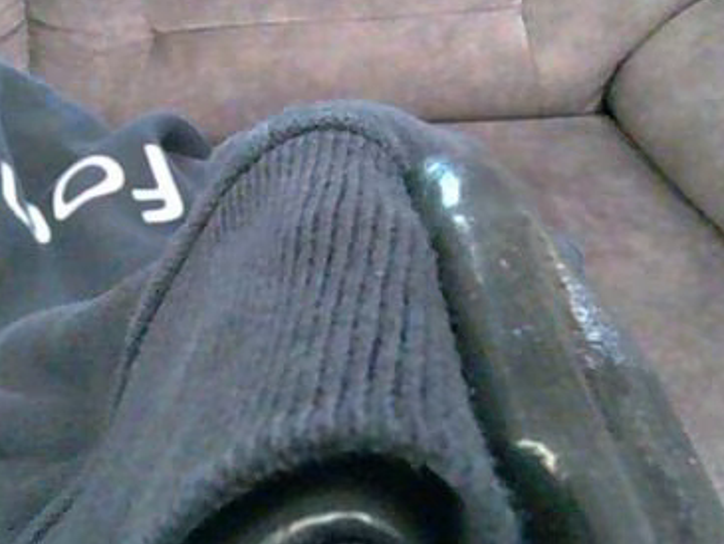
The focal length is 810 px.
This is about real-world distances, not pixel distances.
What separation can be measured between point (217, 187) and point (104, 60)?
2.833 ft

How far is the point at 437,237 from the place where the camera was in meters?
0.067

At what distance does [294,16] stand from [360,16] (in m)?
0.071

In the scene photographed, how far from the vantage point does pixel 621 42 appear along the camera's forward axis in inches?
35.91

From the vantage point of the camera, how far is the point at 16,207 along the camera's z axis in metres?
0.167

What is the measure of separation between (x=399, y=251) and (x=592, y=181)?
79.5cm

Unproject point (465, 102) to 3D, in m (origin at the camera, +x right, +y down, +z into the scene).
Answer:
(0.114, -0.191, 0.910)

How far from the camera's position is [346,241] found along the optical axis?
0.064m

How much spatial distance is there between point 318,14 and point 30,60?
333 mm

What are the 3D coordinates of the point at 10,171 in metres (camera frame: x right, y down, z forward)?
(-0.080, -0.023, 0.175)

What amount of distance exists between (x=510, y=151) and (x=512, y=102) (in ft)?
0.268

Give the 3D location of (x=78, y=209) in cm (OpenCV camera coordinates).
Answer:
(-6.5, -1.4, 17.9)

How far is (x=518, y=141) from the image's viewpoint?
2.932 ft

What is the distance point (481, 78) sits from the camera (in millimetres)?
899

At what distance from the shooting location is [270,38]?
0.860m

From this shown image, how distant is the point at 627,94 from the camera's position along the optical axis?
0.907 metres

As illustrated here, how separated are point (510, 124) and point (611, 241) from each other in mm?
235

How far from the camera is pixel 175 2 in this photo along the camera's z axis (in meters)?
0.849
